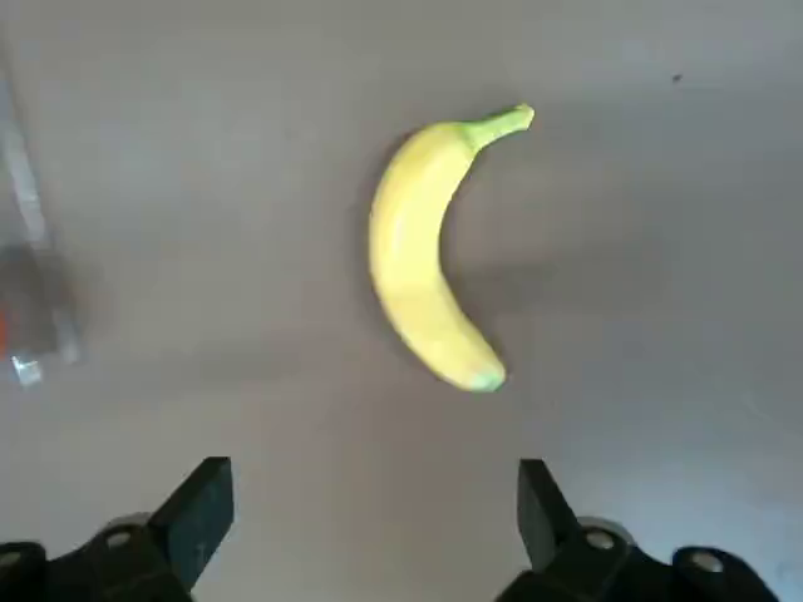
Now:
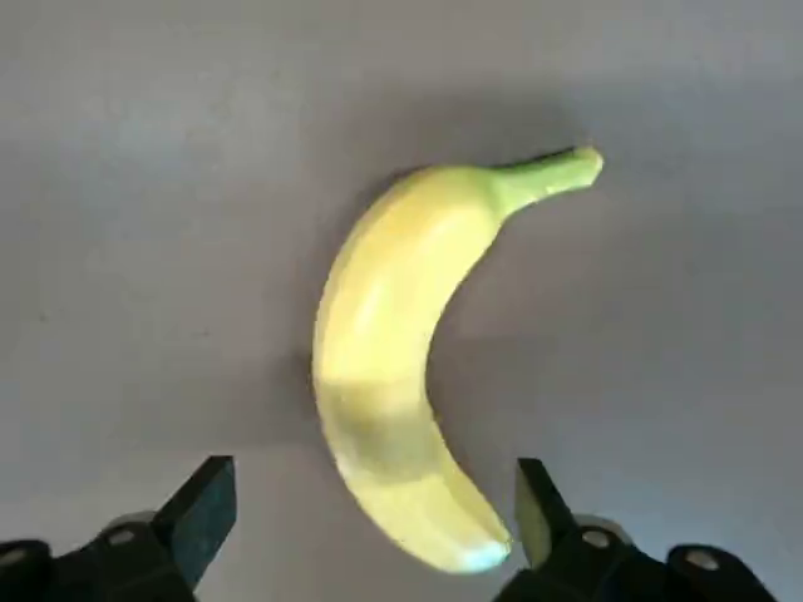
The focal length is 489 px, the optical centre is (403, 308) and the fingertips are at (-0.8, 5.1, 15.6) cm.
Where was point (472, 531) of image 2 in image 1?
[478, 360]
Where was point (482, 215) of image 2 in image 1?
[461, 152]
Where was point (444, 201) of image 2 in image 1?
[436, 145]
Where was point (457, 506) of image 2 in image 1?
[467, 342]
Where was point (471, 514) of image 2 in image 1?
[478, 349]
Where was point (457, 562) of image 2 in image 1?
[470, 379]
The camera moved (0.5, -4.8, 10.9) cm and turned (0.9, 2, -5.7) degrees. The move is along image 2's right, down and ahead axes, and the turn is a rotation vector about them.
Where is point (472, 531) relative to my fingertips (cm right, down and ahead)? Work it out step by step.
Same point in image 1: (478, 360)
Lens distortion: small
With the camera's turn undone = (478, 360) rotated by (-0.9, -2, 5.7) degrees = (455, 374)
Parallax in y = 374 − 531 = -157 px
Pixels from centre = 374 − 308 = 66 px
Depth = (focal length × move down − pixels from centre × move ahead) / parallax = (489 × (-4.8) − 66 × 10.9) / (-157) = (-2347.2 − 719.4) / (-157) = -3066.6 / (-157) = 19.5 cm
Right of the camera = (x − centre x) × depth / focal length = (472 − 403) × 19.5 / 489 = 2.8 cm
Down from the camera = (y − centre y) × depth / focal length = (531 − 308) × 19.5 / 489 = 8.9 cm
From the fingertips = (right, down, depth) − fingertips = (2.8, 8.9, 19.5) − (-0.8, 5.1, 15.6) = (3.6, 3.8, 3.9) cm
If I closed now, would that point be between the fingertips? no
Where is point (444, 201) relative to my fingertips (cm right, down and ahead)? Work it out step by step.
Same point in image 1: (436, 145)
Lens distortion: small
With the camera's turn undone = (436, 145) rotated by (-0.9, -2, 5.7) degrees = (434, 157)
Parallax in y = 157 − 201 = -44 px
Pixels from centre = 157 − 308 = -151 px
Depth = (focal length × move down − pixels from centre × move ahead) / parallax = (489 × (-4.8) − (-151) × 10.9) / (-44) = (-2347.2 − (-1645.9)) / (-44) = -701.3 / (-44) = 15.9 cm
Right of the camera = (x − centre x) × depth / focal length = (444 − 403) × 15.9 / 489 = 1.3 cm
Down from the camera = (y − centre y) × depth / focal length = (201 − 308) × 15.9 / 489 = -3.5 cm
From the fingertips = (right, down, depth) − fingertips = (1.3, -3.5, 15.9) − (-0.8, 5.1, 15.6) = (2.1, -8.6, 0.3) cm
If I closed now, would that point be between the fingertips? no
